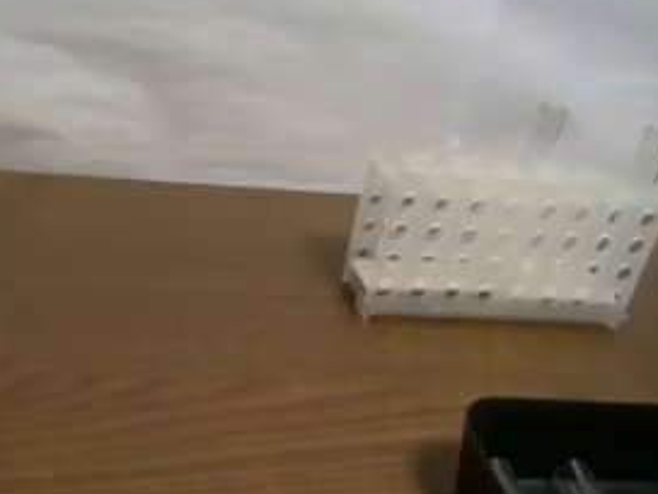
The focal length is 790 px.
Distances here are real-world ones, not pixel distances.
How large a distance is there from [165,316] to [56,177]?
0.678ft

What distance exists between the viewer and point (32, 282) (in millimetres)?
457

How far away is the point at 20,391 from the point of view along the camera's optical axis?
0.366 metres

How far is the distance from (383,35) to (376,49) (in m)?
0.012

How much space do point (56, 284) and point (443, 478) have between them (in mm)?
249

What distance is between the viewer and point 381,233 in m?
0.489

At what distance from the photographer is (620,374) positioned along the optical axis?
498 millimetres

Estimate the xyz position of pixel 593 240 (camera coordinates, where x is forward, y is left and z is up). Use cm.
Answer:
(51.4, -15.9, 0.3)

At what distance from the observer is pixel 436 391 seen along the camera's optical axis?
441 millimetres

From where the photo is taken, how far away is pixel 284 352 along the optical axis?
1.456 feet

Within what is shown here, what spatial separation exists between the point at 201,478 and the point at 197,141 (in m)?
0.342

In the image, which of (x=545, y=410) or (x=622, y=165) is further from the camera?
(x=622, y=165)

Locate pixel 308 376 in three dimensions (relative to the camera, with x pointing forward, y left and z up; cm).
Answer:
(42.7, 1.2, -7.0)

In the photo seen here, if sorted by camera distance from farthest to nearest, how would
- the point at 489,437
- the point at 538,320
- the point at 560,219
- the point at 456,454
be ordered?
the point at 538,320 > the point at 560,219 > the point at 456,454 > the point at 489,437

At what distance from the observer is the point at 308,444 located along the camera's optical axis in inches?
14.84

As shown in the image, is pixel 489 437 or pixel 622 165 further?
pixel 622 165

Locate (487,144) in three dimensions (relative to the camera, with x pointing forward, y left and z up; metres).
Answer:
(0.684, -0.127, 0.084)

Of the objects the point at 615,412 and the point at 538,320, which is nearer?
the point at 615,412

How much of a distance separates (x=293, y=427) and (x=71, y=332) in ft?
0.446

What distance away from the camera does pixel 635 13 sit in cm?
66.2

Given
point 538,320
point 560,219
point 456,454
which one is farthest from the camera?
point 538,320

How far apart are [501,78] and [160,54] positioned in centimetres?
27.1

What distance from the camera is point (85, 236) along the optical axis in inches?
20.50
